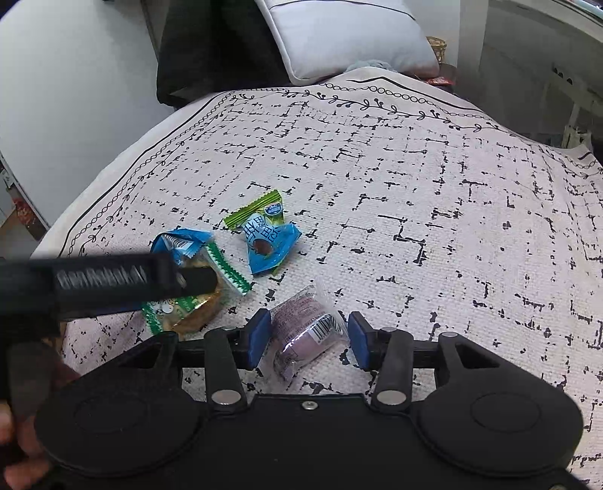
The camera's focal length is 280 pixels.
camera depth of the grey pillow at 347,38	38 centimetres
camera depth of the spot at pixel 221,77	44 centimetres
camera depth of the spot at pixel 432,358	9 centimetres
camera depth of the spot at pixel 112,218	29 centimetres
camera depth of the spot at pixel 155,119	123 centimetres
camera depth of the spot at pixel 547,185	21 centimetres
